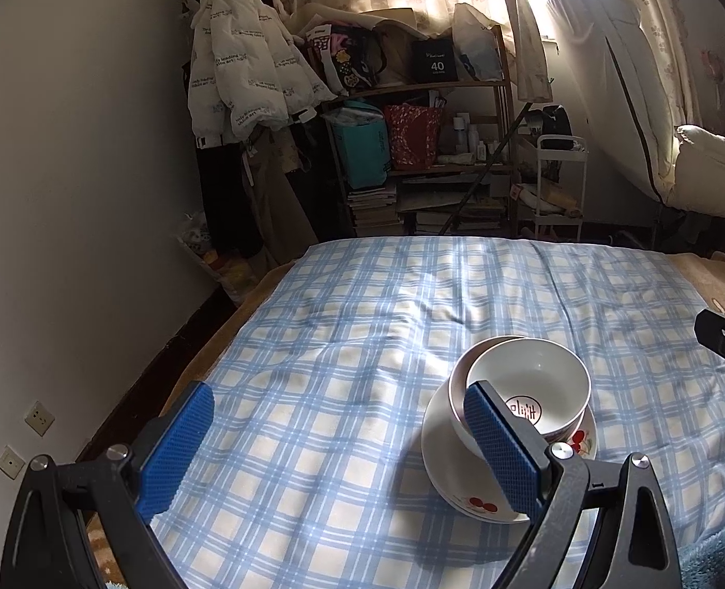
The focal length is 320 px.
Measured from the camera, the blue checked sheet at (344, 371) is 40.4 centimeters away.
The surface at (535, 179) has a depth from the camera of 107.7 centimeters.
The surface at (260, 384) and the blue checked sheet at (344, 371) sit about 11.9 centimeters from each other.
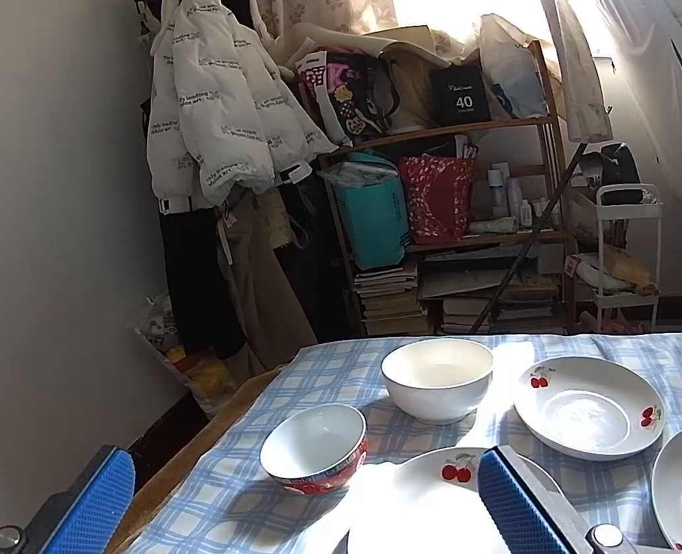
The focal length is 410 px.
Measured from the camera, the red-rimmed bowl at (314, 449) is 42.0 centimeters away.
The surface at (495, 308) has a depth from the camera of 122.8 centimeters.
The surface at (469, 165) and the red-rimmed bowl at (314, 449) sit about 95.1 centimeters from each other.
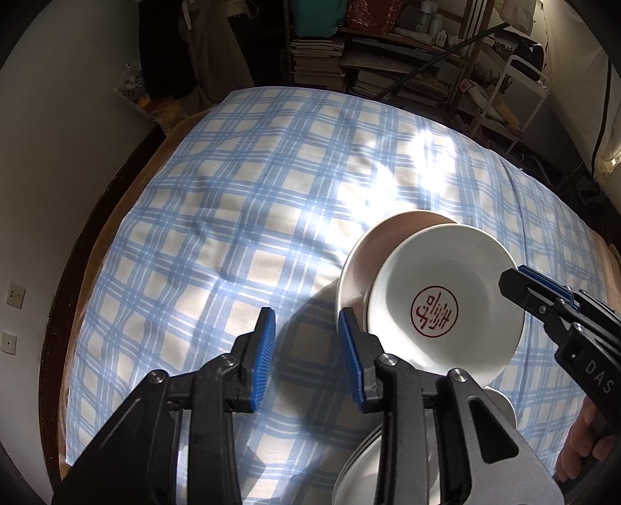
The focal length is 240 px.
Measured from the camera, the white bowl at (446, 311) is 15.6 centimeters away.
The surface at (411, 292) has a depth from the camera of 15.9 centimeters.
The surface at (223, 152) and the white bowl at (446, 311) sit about 30.4 centimeters from each other.
